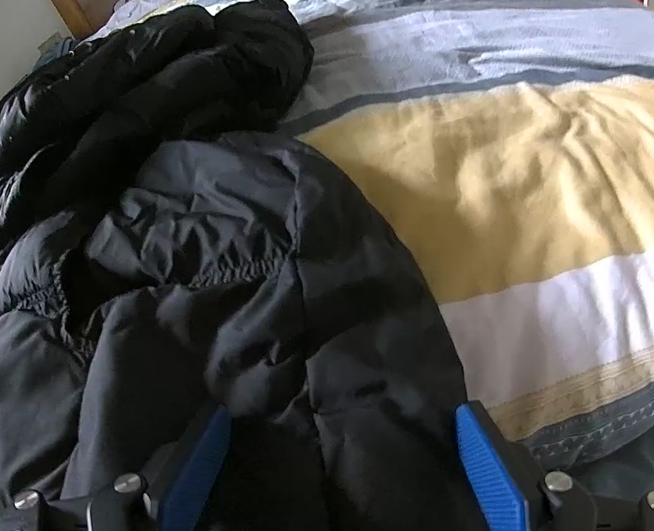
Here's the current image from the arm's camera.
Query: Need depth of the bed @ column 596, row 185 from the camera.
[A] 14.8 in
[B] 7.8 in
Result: B
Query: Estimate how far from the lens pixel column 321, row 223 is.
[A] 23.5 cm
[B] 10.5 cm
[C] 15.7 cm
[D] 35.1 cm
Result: C
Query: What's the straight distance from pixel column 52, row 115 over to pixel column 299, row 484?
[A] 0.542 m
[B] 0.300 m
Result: B
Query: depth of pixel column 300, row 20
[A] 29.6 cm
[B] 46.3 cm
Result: B
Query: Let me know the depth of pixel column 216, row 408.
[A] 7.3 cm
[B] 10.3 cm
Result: B
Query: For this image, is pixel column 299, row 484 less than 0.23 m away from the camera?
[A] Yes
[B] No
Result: A
